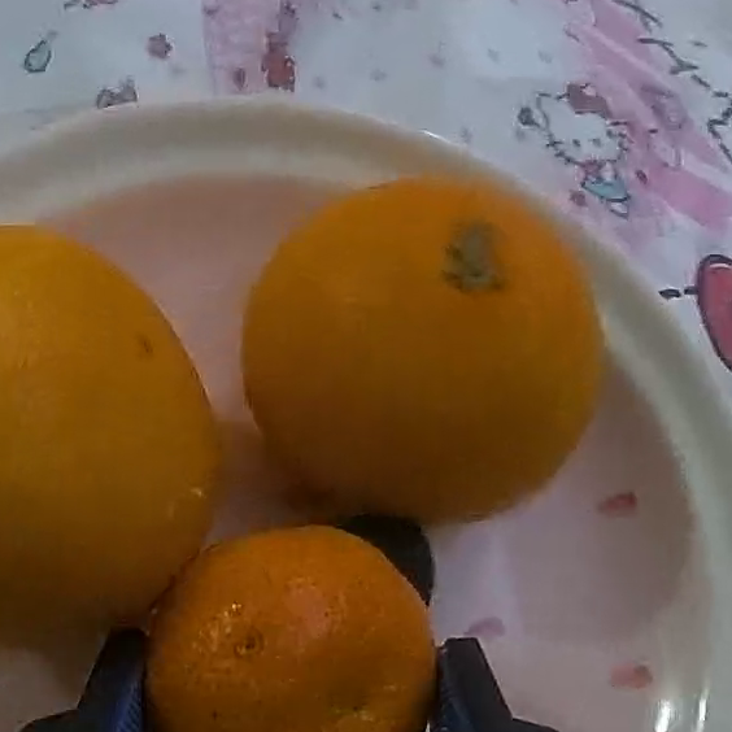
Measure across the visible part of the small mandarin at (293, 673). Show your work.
Physical size ≈ 4.0 cm
Opposite edges: (146, 677), (434, 670)
Apparent size = √((434 − 146)² + (677 − 670)²) = 288 px
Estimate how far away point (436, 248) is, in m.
0.115
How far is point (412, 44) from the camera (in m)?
0.181
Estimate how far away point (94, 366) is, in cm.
10.3
